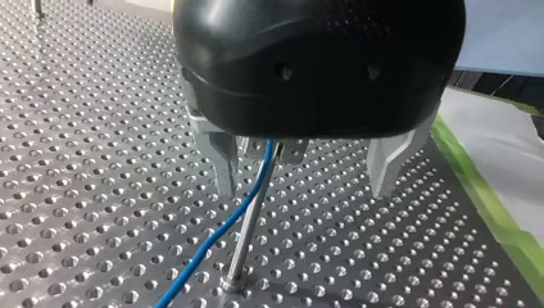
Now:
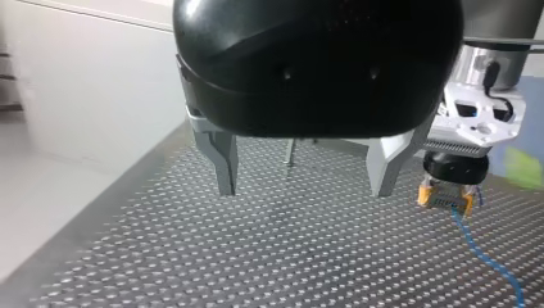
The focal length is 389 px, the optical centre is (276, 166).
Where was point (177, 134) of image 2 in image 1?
out of view
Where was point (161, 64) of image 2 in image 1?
out of view
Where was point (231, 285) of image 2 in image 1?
out of view
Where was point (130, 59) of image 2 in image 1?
out of view
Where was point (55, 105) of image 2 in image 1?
out of view
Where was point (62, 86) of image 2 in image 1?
out of view
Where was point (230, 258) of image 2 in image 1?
out of view
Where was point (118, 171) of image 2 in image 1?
out of view
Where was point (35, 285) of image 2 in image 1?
out of view
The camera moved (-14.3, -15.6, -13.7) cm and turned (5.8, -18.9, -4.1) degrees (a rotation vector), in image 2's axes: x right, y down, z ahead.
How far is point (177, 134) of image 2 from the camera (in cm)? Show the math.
Same point in image 1: out of view, so can't triangulate
Depth by eye: about 79.5 cm
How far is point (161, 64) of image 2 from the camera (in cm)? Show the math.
Same point in image 1: out of view, so can't triangulate
Depth by eye: about 144.2 cm
